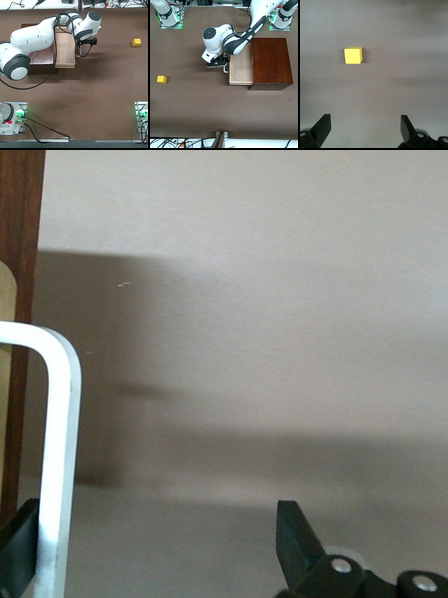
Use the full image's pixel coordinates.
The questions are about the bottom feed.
fingertips—the handle near column 59, row 439 distance? Report lengths in cm. -> 6.1 cm
